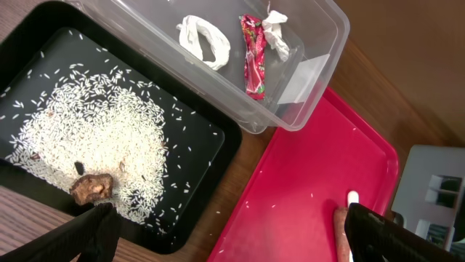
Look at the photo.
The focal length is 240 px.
How much farther forward along the gripper's axis is the red tray at column 330, row 159 than the fingertips (inches)?
Answer:
11.5 inches
How much farther forward along the gripper's axis is the black tray at column 41, row 35 than the fingertips (inches)?
Answer:
8.2 inches
Which direction, left or right, aligns the end effector with the black tray at column 41, row 35?
Answer:
Left
by how far is the black tray at column 41, row 35 above or below the gripper axis in the wrist cam image
Answer in inches.
Answer:
2.1 inches up
My fingers vs the red tray at column 330, row 159: how far apart, left to right (inches)?
Answer:
7.0 inches to the right
